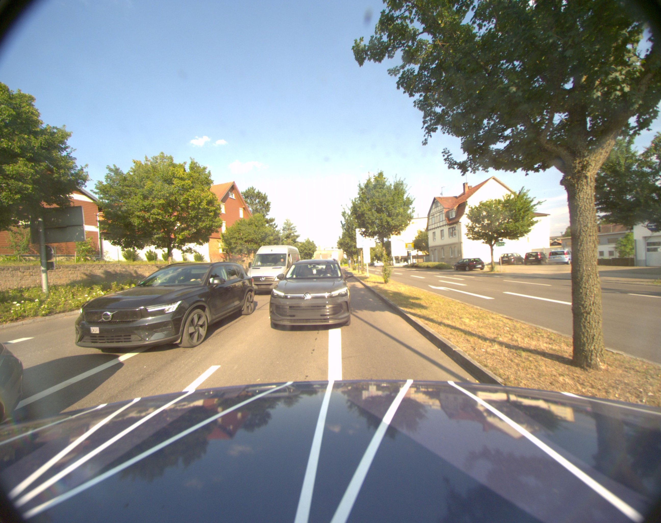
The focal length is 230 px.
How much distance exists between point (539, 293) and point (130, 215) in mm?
20977

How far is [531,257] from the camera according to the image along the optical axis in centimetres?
2686

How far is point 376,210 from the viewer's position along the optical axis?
12279 millimetres

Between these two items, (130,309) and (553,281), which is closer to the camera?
(130,309)

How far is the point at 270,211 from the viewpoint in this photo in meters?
44.2

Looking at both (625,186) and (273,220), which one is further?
(273,220)

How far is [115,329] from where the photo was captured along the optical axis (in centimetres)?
356

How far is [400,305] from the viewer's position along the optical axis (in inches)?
300

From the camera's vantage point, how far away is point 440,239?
39.1 meters

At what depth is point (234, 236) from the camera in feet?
79.5

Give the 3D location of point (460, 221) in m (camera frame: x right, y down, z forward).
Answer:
(17.94, -5.98, 32.23)

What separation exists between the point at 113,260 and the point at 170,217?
11449 mm

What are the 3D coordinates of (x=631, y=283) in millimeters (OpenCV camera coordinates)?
(15440, 972, 11963)

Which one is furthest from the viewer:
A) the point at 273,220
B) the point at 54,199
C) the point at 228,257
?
the point at 273,220

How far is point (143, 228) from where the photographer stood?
43.5 feet

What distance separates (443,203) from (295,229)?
30667 millimetres

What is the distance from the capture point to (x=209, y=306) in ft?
16.0

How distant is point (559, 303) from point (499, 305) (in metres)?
2.00

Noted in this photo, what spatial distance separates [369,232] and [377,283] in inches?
138

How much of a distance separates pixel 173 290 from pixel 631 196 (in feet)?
66.9

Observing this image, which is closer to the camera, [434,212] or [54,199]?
[54,199]

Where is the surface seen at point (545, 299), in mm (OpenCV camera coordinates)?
(8089, 1321, 8766)

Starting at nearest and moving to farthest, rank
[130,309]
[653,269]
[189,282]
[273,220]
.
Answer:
[130,309]
[189,282]
[653,269]
[273,220]
